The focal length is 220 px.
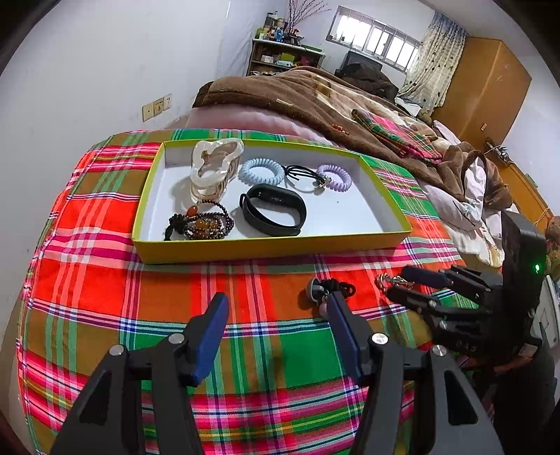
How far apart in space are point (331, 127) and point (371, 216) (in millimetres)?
326

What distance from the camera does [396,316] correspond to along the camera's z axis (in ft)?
0.590

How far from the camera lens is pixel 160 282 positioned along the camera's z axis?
15.1cm

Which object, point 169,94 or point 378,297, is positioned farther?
point 169,94

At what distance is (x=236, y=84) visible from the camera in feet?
1.392

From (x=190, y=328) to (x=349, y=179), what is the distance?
0.276m

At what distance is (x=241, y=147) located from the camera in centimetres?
21.8

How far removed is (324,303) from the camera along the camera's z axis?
162mm

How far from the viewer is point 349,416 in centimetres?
11.6

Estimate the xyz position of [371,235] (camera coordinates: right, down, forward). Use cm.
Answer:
(9.1, -0.5, 19.2)

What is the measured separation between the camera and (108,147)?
0.755 feet

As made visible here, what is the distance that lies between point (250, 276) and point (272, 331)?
49mm

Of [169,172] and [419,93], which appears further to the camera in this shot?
[419,93]

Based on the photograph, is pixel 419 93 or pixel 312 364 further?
pixel 419 93

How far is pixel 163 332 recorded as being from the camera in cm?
12.9

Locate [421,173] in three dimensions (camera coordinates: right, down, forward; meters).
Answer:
(0.413, -0.191, 0.492)

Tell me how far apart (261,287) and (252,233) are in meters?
0.053

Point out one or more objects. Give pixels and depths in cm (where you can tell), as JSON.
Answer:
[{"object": "black rubber wristband", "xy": [273, 209], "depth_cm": 22.4}, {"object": "plaid red-green-orange cloth", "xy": [105, 287], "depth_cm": 13.1}, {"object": "pale blue spiral hair tie", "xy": [261, 170]}, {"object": "lilac spiral hair tie", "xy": [335, 177]}, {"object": "small black-and-silver knotted trinket", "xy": [328, 292]}, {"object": "shallow yellow-rimmed cardboard tray", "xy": [273, 247], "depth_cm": 17.2}]
